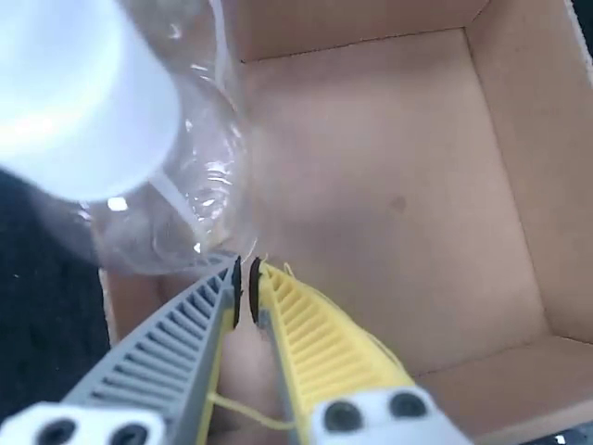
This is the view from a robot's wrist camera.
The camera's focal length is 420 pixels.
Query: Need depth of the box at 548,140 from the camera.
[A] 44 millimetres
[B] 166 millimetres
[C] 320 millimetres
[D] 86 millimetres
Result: B
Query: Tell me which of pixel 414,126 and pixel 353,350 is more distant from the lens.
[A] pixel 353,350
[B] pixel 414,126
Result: B
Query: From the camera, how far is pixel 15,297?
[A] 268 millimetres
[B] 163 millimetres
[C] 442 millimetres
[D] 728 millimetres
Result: B
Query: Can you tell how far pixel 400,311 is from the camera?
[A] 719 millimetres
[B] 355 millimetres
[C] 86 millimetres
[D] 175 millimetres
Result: D
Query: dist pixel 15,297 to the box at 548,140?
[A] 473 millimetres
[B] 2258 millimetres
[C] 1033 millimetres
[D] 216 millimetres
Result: D
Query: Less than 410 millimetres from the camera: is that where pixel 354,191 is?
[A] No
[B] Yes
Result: B
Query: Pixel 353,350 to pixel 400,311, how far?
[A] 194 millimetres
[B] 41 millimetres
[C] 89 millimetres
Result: C
